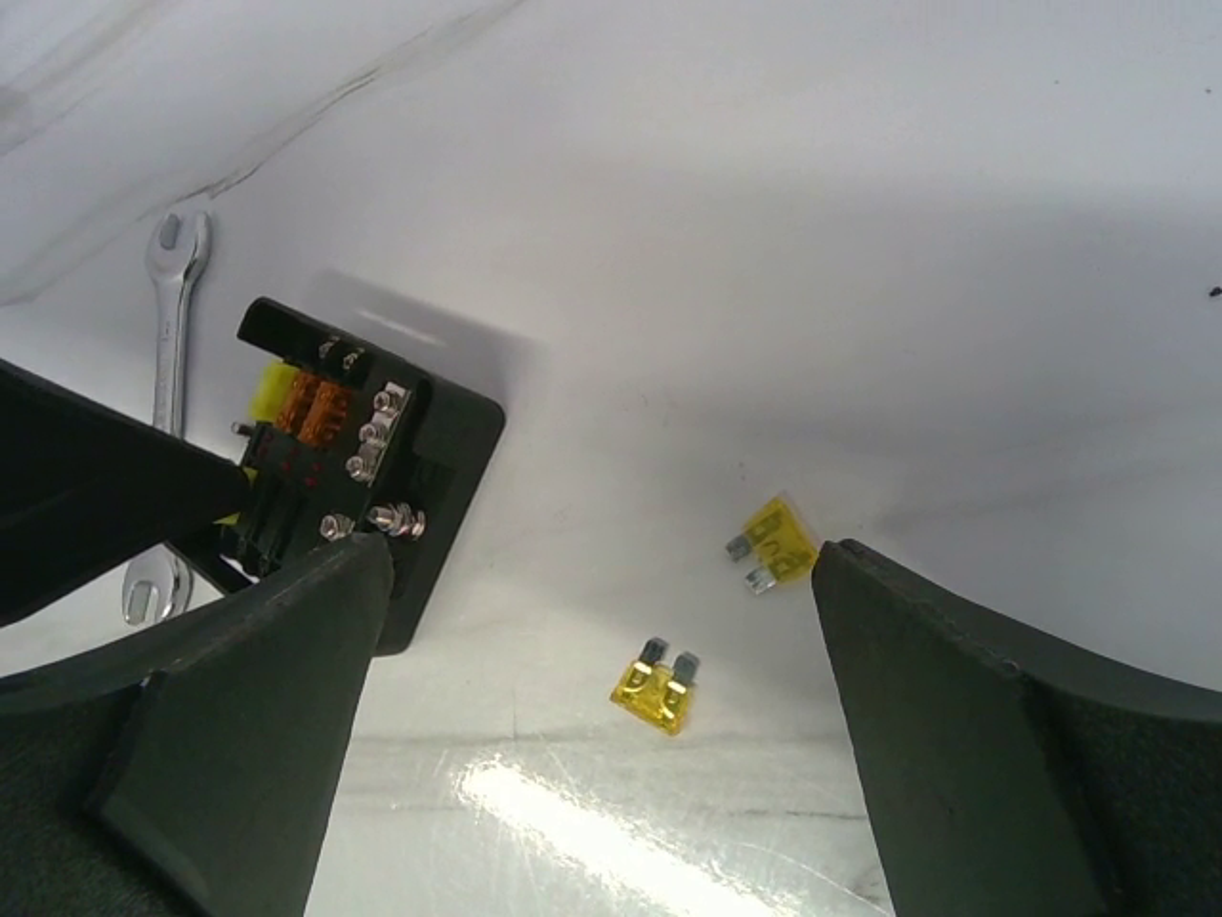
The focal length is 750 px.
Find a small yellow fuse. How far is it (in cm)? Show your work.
Position in the image: (774, 535)
Opposite edges: (752, 518), (791, 579)
Apparent size = √((791 - 752)² + (579 - 518)²) = 72 px
Actual size ≈ 1.7 cm
Distance from the camera = focal length · actual size / apparent size = 750 · 1.7 / 72 = 17.7 cm
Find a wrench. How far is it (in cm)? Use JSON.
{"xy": [176, 258], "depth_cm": 30.7}
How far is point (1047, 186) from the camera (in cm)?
16.9
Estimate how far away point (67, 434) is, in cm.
18.5
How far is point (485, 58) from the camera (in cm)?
25.4
